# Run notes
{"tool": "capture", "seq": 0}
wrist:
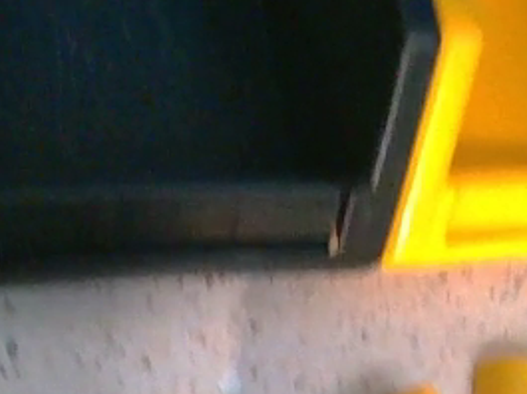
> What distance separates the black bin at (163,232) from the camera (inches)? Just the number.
7.8
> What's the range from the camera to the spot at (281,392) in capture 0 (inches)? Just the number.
9.0
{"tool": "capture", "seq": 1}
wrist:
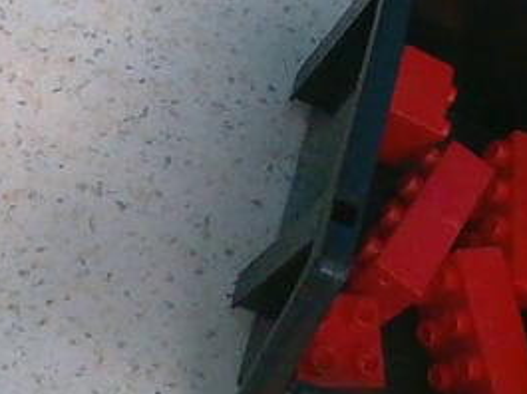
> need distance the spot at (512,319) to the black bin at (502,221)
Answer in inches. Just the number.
1.5
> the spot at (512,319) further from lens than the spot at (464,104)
no
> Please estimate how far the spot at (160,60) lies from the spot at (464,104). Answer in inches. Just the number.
5.0
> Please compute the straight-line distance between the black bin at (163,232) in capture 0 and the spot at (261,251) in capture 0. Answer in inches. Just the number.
1.1
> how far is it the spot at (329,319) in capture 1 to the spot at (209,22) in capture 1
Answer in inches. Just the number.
5.2
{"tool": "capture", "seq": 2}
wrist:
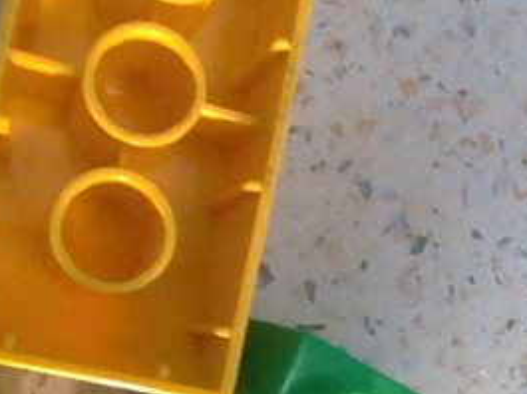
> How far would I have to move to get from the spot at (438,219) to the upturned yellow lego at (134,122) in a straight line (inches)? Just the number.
2.0
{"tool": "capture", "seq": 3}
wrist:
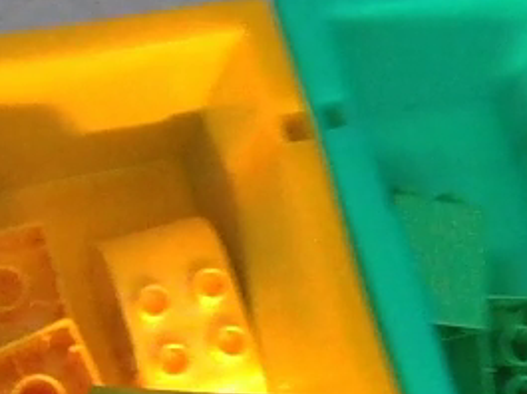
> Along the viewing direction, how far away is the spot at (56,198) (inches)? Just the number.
9.4
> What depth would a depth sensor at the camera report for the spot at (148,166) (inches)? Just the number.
9.8
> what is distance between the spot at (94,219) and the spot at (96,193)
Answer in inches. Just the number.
0.3
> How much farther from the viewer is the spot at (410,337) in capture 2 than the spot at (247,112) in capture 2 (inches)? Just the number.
0.9
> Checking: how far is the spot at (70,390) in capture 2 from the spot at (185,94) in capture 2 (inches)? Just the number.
1.6
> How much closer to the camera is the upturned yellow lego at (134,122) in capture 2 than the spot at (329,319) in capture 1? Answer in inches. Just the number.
6.5
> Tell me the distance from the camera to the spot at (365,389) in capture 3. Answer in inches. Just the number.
6.7
